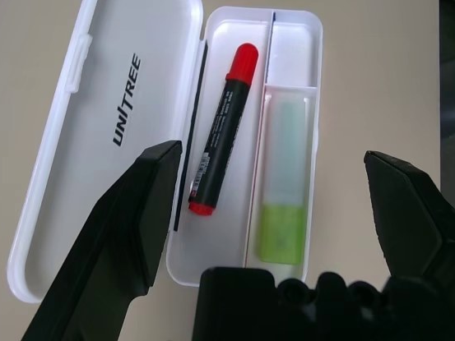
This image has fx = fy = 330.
1. Figure out the length of the marker at (205, 192). Measure in centimeters.
12.4
2. would the marker at (205, 192) be more than 3.2 cm across
Yes or no?
no
3. the depth at the marker at (205, 192) in centimeters?
20.4
